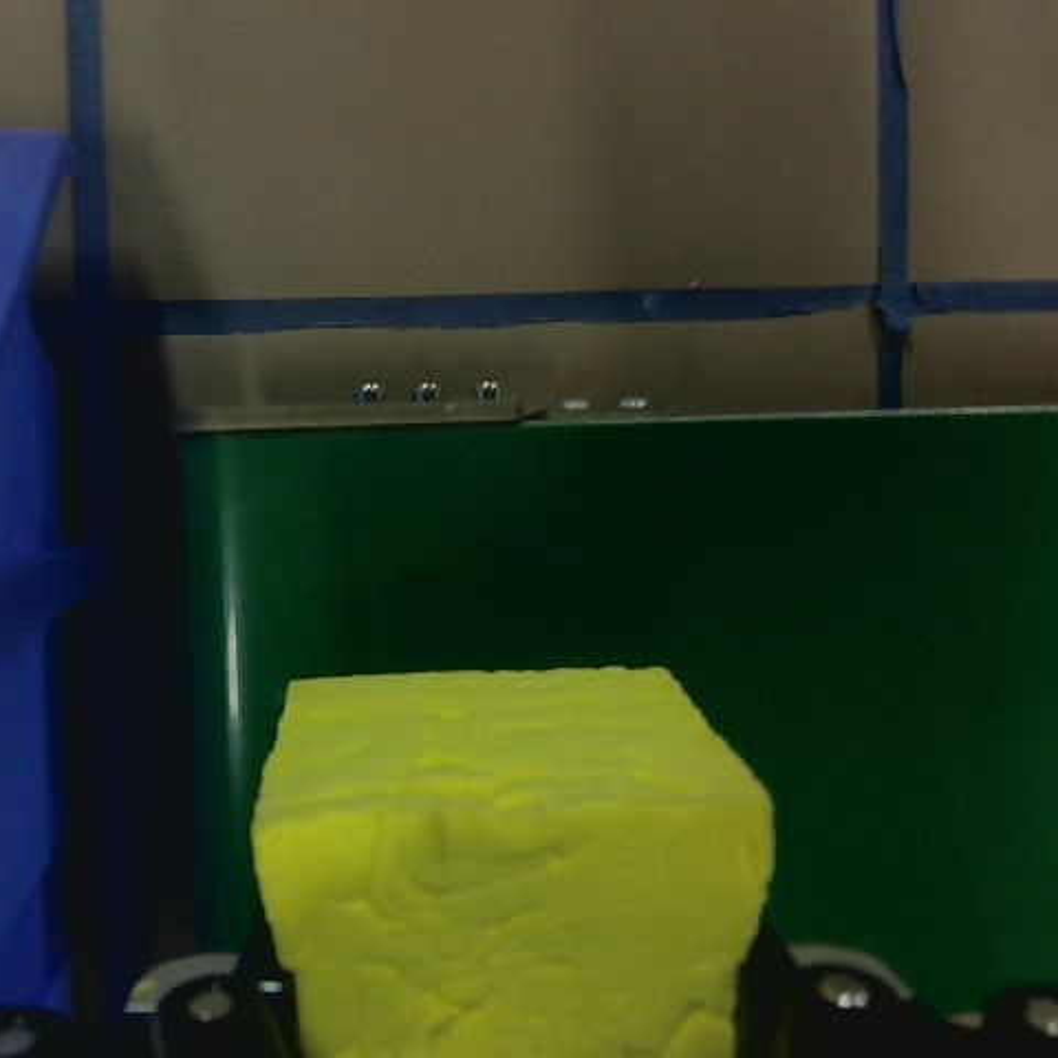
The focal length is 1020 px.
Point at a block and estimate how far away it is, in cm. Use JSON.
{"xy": [516, 865], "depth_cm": 12.6}
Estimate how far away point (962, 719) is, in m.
0.262
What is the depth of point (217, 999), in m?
0.112
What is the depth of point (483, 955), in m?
0.127
